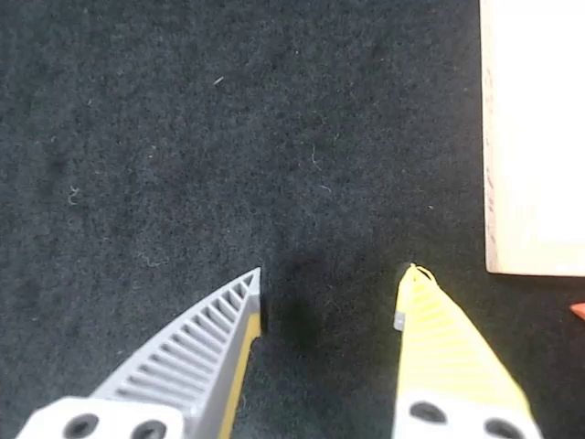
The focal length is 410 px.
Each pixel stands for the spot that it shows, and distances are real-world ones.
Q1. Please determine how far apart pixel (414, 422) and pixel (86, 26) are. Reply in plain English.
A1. Between pixel (414, 422) and pixel (86, 26), the distance is 15.8 centimetres.

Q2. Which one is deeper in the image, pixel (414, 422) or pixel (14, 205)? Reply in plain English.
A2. Measured from the camera, the farther of pixel (14, 205) and pixel (414, 422) is pixel (14, 205).

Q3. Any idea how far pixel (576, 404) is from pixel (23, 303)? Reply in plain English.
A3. The 3D distance between pixel (576, 404) and pixel (23, 303) comes to 18.4 centimetres.

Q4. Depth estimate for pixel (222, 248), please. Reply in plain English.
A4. The depth of pixel (222, 248) is 14.0 centimetres.

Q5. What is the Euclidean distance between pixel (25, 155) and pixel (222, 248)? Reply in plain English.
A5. The 3D distance between pixel (25, 155) and pixel (222, 248) comes to 8.0 centimetres.

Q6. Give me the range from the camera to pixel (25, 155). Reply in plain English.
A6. Relative to the camera, pixel (25, 155) sits at a depth of 15.0 centimetres.

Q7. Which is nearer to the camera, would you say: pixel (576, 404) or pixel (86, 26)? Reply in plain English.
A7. Of pixel (576, 404) and pixel (86, 26), the shallower in depth is pixel (576, 404).

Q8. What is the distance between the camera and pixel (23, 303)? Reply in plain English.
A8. The distance between the lens and pixel (23, 303) is 14.7 centimetres.

